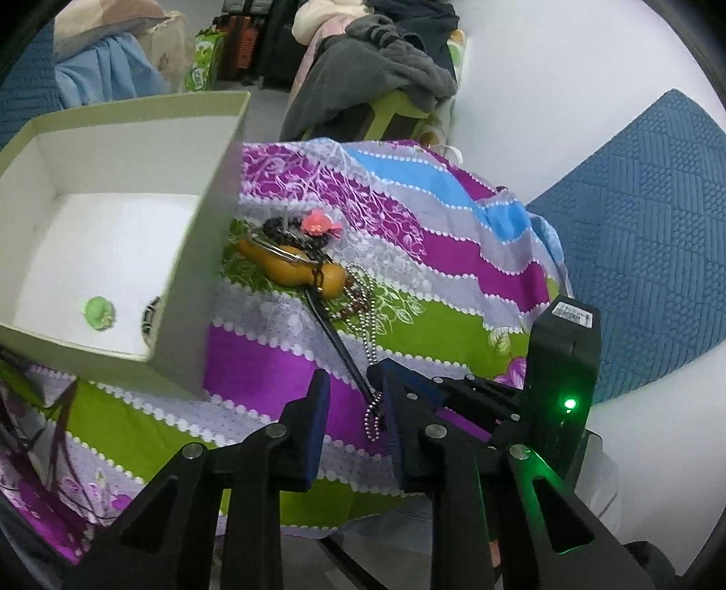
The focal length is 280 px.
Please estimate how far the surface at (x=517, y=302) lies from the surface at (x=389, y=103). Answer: About 54.4 cm
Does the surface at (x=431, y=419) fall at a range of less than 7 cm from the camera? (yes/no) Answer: No
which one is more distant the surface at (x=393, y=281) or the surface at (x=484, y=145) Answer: The surface at (x=484, y=145)
